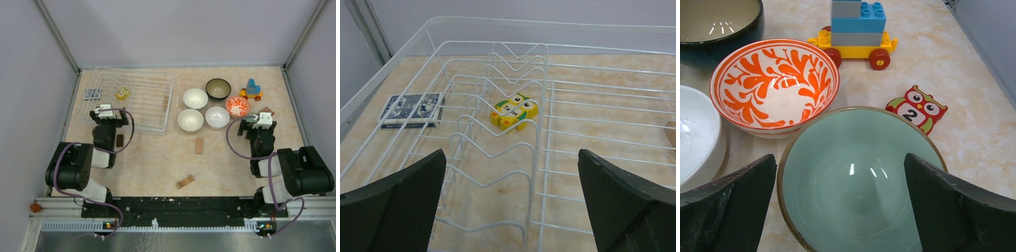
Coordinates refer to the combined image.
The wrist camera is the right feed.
Relative to the end effector, the pale-green bowl at (x=860, y=178) falls on the right.
Along the gripper's pointing direction, the orange bowl at (x=775, y=86) lies ahead of the fingertips by one hundred eighteen millimetres.
The lateral shift required before the jaws line up with the orange bowl at (x=775, y=86) is seventy-six millimetres left.
The arm's lateral step to align the jaws with the toy vehicle at (x=855, y=29) is fourteen millimetres right.
